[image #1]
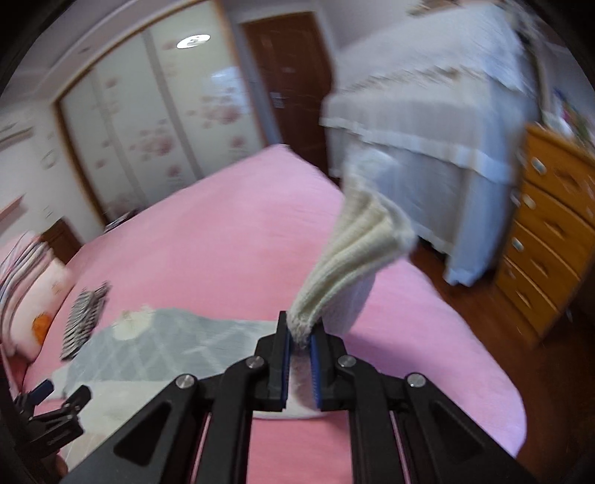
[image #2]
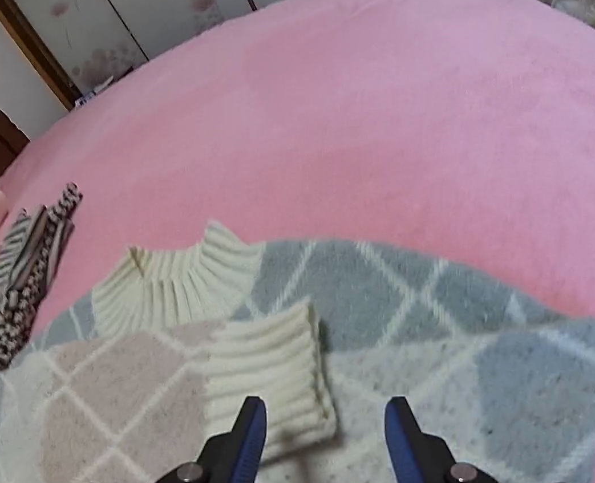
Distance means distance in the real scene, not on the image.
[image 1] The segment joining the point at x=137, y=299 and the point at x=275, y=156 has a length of 39 inches.
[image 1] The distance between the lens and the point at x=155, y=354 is 13 inches.
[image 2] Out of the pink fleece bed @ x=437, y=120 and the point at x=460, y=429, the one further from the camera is the pink fleece bed @ x=437, y=120.
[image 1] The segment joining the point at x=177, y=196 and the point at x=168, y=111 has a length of 43 inches.
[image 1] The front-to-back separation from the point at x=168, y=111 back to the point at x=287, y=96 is 27 inches.
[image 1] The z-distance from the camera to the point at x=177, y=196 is 51 inches.
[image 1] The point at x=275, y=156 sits 46 inches from the camera.
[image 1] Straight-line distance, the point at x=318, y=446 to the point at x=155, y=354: 13 inches.
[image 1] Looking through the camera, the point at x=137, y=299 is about 20 inches away.
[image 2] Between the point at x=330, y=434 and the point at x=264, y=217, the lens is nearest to the point at x=330, y=434.
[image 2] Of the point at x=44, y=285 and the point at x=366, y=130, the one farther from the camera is the point at x=44, y=285.
